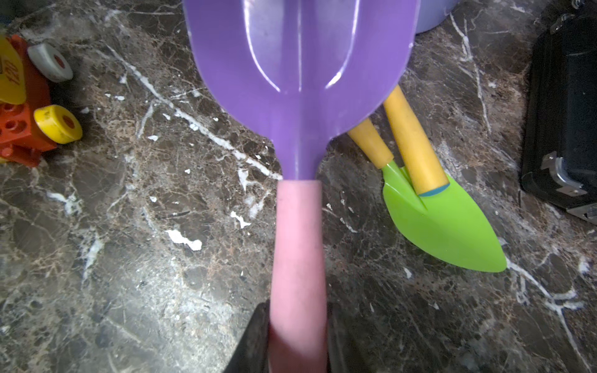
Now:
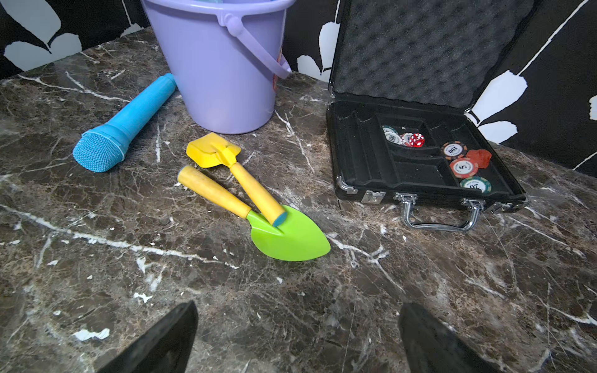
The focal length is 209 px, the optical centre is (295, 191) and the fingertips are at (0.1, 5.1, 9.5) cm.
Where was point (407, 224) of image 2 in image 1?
out of view
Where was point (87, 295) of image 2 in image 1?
[183, 192]
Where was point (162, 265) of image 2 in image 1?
[266, 190]
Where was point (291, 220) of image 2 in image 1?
[447, 197]
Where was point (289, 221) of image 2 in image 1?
[443, 196]
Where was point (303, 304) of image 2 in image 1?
[433, 321]
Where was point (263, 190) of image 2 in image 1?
[425, 140]
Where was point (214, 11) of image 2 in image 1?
out of view
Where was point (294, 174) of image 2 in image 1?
[460, 125]
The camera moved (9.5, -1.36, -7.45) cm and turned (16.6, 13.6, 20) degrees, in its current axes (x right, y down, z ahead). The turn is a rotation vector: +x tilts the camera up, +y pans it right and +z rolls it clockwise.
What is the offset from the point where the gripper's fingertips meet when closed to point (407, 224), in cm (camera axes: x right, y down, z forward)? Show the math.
In image 1: out of view, so can't triangulate
Depth by eye ≈ 29.7 cm
Right of the camera ≈ 15.9 cm
Down from the camera ≈ 4.3 cm
Offset = (right, down, depth) - fingertips = (15.9, 4.3, 29.7) - (0.1, 5.1, 9.5) = (15.8, -0.8, 20.2) cm
Between the fingers? no
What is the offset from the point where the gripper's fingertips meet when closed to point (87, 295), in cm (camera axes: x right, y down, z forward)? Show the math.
In image 1: (183, 192)
Lens distortion: small
Corrected for the turn = (183, 192) rotated by (-16.6, -13.6, -20) degrees = (117, 320)
Disparity in x = 117 - 87 = 30 px
Pixels from centre = 117 - 295 = -178 px
Depth = (focal length * move right - pixels from centre * move ahead) / disparity = (209 * 9.5 - (-178) * (-7.45)) / 30 = (1985.5 - 1326.1) / 30 = 659.4 / 30 = 22.0 cm
Right of the camera ≈ -22.0 cm
Down from the camera ≈ 10.2 cm
Offset = (right, down, depth) - fingertips = (-22.0, 10.2, 22.0) - (0.1, 5.1, 9.5) = (-22.1, 5.1, 12.5) cm
Between the fingers? no
